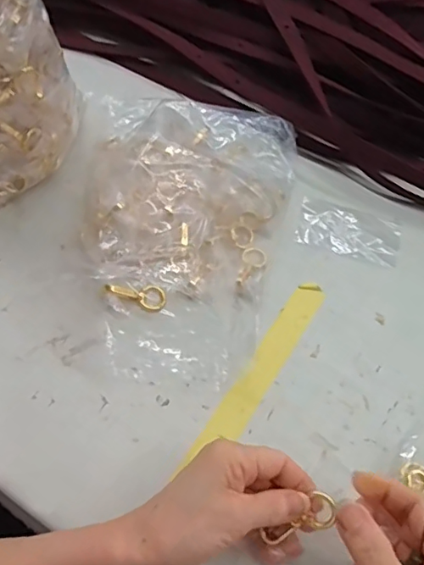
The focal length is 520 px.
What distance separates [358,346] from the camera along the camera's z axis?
416 millimetres

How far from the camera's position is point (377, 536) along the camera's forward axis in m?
0.266

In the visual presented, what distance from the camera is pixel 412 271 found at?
0.454 m

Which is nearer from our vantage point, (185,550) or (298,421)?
(185,550)

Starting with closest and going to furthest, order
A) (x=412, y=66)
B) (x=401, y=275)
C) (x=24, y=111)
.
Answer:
(x=24, y=111) < (x=401, y=275) < (x=412, y=66)

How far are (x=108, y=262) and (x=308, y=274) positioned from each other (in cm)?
16.8

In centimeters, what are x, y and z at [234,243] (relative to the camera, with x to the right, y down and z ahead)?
(1.9, -3.3, 44.9)

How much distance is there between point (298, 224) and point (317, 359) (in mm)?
128

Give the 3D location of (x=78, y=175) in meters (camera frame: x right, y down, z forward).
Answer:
(-0.123, -0.098, 0.475)

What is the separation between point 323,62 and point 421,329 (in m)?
0.277

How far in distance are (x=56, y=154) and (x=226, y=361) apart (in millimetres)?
234

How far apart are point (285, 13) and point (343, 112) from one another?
110 millimetres

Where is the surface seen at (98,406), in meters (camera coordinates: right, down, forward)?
(-0.083, 0.090, 0.372)

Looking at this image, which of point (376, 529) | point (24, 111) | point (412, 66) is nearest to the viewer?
point (376, 529)

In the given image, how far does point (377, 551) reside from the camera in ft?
0.858

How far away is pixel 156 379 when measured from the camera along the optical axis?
38.7 centimetres

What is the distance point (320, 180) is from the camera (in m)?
0.494

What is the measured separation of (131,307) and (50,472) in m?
0.136

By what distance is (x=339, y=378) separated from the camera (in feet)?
1.317

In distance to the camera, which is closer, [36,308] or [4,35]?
[4,35]

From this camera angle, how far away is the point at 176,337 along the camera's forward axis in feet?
1.328

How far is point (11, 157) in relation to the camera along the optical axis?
419mm

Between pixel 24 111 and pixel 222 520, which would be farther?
pixel 24 111
